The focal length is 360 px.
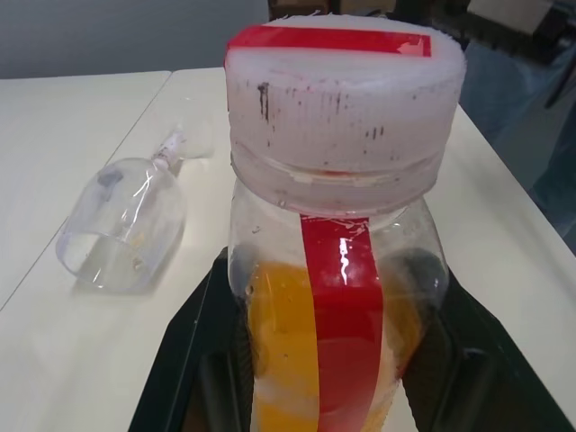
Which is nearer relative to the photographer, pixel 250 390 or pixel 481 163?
pixel 250 390

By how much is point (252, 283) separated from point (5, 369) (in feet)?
0.72

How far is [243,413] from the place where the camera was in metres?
0.07

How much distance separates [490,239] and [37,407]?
0.29 metres

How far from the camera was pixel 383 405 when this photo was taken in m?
0.08

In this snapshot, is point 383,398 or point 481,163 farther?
point 481,163

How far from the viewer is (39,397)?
187 millimetres

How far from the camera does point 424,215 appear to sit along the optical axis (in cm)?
6.9

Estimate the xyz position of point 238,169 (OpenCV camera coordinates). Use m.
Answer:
(-0.009, -0.009, 0.064)

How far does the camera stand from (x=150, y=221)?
0.25m

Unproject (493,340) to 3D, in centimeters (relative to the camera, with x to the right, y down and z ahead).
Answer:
(3.6, 2.1, 6.2)

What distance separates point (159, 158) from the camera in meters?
0.30

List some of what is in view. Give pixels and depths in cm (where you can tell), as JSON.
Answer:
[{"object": "drink", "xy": [279, 359], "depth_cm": 6.6}, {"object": "wine glass", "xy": [125, 225]}, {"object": "bottle", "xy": [337, 269]}]

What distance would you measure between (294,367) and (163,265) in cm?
20.4

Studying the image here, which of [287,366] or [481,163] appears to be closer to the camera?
[287,366]

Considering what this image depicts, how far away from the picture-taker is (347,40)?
0.200ft

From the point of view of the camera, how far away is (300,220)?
6.2 centimetres
